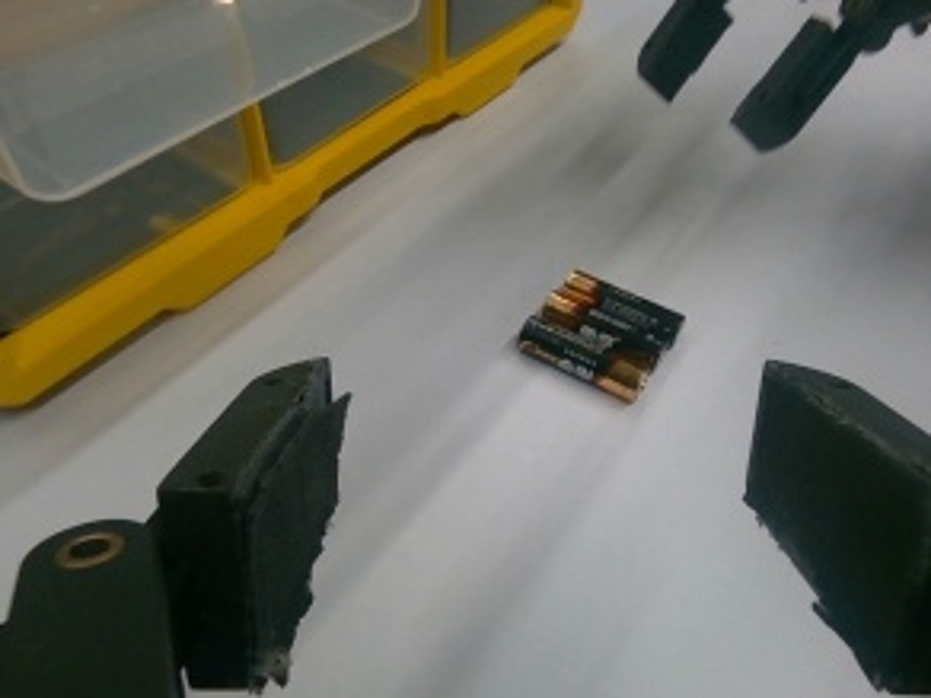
The width across the batteries at pixel [604, 336] works out to 5 cm.
